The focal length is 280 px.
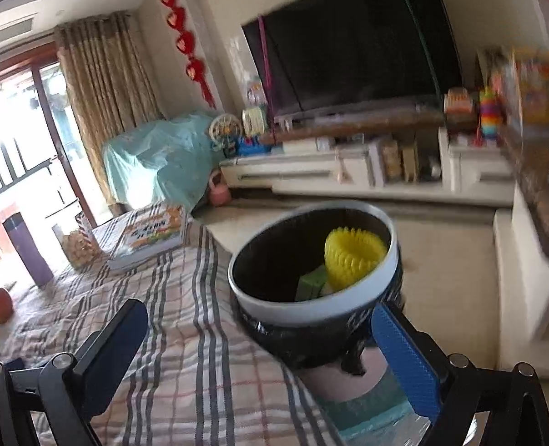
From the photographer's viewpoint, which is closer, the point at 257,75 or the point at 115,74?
the point at 257,75

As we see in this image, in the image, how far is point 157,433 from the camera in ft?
0.55

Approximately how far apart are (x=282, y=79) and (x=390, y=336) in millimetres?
1731

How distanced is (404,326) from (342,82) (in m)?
1.54

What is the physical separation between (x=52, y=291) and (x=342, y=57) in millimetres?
1566

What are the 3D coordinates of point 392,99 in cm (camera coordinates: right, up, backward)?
(60.9, 62.3, -124.4)

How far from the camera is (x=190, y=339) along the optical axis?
0.27 meters

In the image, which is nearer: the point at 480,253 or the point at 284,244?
the point at 284,244

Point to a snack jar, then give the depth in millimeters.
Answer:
(78,246), 534 millimeters

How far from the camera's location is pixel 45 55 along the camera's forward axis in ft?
5.45

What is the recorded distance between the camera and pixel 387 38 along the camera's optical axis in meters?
1.05

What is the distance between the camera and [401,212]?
1280 millimetres

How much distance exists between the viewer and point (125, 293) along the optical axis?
376mm

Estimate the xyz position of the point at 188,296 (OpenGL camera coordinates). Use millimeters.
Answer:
(-105, -90, -324)

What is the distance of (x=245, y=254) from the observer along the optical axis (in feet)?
1.21

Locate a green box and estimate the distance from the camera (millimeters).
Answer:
[310,284], 364 millimeters

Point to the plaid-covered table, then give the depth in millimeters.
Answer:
(197, 364), 232 millimeters

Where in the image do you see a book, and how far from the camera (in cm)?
(151, 237), 50.5 cm

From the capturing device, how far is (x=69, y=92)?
187.5 centimetres

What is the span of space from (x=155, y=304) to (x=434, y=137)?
1462 mm

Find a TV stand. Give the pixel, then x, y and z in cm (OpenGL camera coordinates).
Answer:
(342,173), at (36.2, 25.9, -143.9)

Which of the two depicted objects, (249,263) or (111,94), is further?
(111,94)

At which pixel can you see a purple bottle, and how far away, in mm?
(28,251), 490 mm
